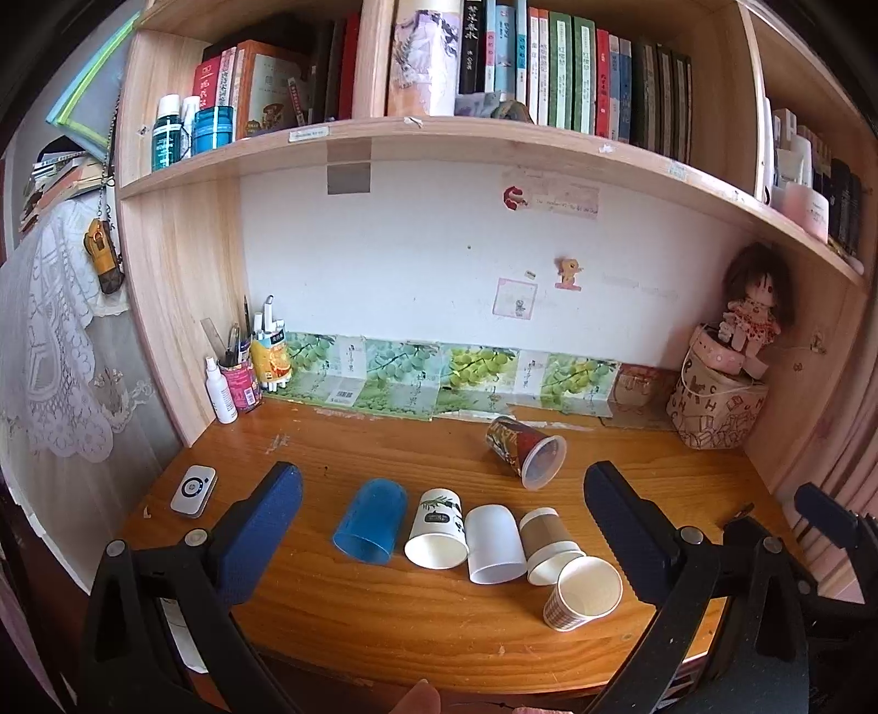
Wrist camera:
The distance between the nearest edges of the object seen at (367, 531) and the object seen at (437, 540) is 0.5 in.
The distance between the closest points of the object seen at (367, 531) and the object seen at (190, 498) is 8.5 in.
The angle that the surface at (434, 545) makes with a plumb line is 6°.
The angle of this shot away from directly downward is 61°.
